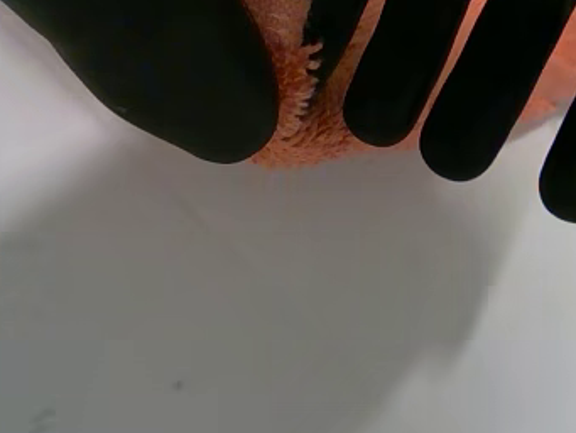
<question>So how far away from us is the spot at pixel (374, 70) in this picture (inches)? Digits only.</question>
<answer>4.9</answer>
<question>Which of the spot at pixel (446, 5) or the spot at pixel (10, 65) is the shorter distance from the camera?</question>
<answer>spot at pixel (446, 5)</answer>
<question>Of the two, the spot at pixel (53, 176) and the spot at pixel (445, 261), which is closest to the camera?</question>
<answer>spot at pixel (53, 176)</answer>
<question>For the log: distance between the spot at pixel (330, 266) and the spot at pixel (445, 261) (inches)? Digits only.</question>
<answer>1.4</answer>
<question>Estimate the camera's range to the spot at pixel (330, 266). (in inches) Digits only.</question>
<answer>6.3</answer>
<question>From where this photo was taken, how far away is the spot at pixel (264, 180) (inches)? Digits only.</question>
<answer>6.5</answer>
